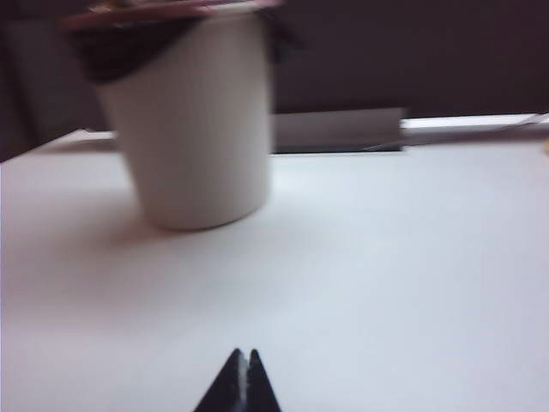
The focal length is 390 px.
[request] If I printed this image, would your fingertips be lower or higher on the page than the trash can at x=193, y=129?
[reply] lower
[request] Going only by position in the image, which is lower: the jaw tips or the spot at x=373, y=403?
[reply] the spot at x=373, y=403
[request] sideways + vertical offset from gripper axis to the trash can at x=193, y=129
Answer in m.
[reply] 0.094 m left, then 0.073 m down
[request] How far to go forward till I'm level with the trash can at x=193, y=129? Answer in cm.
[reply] ~34.8 cm
